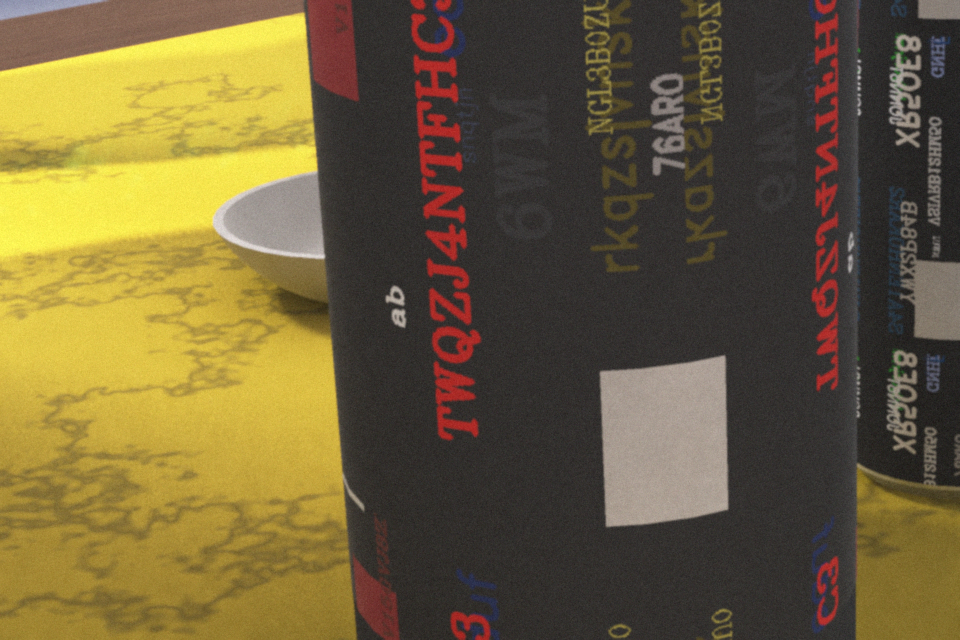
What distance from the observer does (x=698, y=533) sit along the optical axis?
33.9 cm

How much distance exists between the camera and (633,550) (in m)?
0.34

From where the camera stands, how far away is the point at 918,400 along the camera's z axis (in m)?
0.49

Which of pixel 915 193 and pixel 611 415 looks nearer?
pixel 611 415

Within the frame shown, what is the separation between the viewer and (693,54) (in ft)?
1.03

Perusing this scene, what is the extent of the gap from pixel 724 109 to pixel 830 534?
7.9 centimetres

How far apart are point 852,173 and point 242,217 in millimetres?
351

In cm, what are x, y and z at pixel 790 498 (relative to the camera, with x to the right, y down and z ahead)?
(4.9, 2.8, 34.7)

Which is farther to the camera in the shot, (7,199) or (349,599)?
(7,199)

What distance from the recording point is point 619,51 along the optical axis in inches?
12.29

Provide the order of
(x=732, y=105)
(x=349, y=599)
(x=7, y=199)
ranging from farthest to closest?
(x=7, y=199) → (x=349, y=599) → (x=732, y=105)

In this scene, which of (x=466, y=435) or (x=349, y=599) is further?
(x=349, y=599)

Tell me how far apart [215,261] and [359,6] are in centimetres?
37.8

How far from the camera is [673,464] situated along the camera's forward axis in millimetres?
335

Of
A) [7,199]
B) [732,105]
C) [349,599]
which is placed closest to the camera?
[732,105]

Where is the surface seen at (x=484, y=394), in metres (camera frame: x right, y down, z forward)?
(0.001, 0.011, 0.334)

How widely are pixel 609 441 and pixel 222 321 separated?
324mm

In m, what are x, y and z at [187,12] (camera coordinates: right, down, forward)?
(-0.699, -0.735, 5.278)

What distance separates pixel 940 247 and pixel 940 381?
31mm

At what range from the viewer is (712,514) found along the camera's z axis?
13.36 inches

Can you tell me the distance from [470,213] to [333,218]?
0.03 metres

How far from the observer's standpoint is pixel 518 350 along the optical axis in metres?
0.33

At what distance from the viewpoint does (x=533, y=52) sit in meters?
0.31
